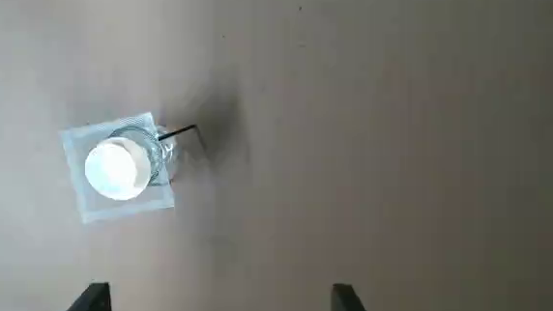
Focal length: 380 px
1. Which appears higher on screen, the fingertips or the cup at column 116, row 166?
the cup at column 116, row 166
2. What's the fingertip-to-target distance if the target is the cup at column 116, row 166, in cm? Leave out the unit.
36.5
